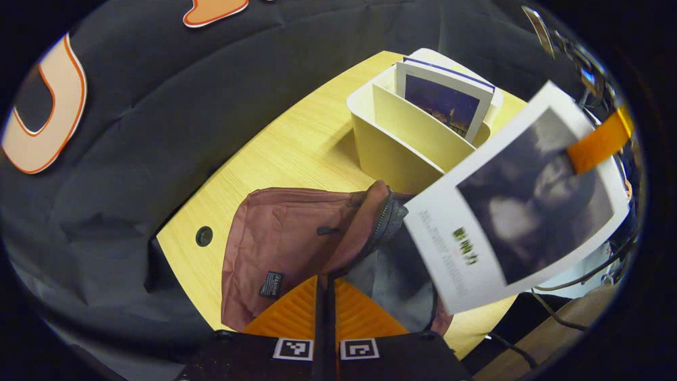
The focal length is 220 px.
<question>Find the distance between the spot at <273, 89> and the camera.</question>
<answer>469 millimetres.</answer>
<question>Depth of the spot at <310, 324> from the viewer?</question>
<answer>85 millimetres.</answer>
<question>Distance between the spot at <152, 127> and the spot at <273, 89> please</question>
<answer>309 millimetres.</answer>
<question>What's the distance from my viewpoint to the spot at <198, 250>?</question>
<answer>411 millimetres.</answer>
